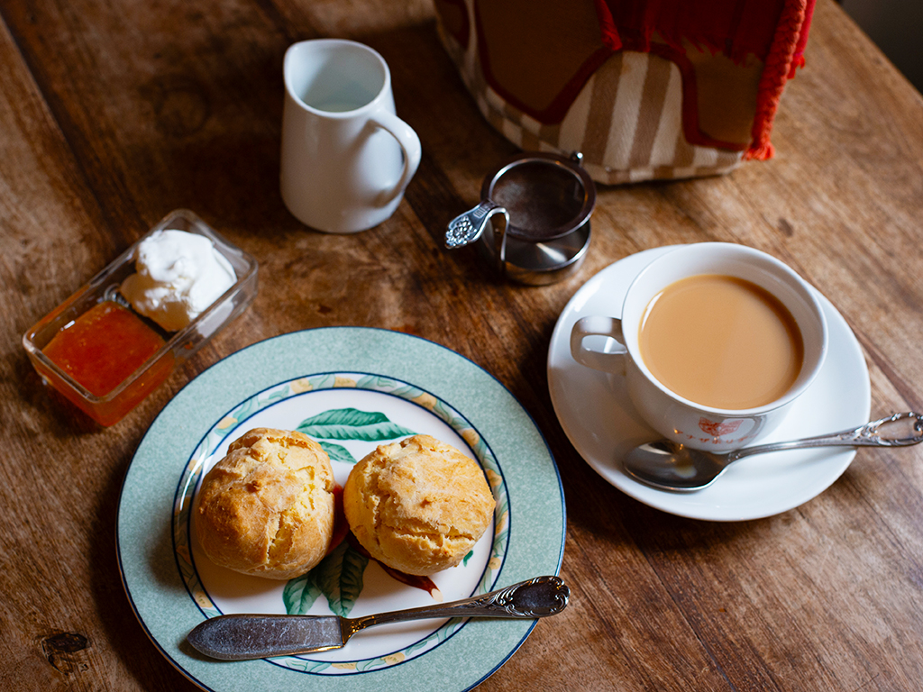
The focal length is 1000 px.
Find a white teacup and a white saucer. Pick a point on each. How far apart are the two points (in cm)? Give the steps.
White teacup: at (664, 399), depth ≈ 42.8 cm
White saucer: at (747, 477), depth ≈ 45.4 cm
Gap across the image ≈ 5.7 cm
Depth gap = 45.4 − 42.8 = 2.6 cm
Distance = √(gap across the image² + depth gap²) = √(5.7² + 2.6²) = 6.3 cm
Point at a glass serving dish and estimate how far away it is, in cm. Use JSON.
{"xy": [171, 341], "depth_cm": 47.3}
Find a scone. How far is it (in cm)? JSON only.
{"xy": [267, 505], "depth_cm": 41.5}
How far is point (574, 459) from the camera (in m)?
0.469
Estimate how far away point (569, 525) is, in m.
0.455
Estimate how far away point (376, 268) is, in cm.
52.3
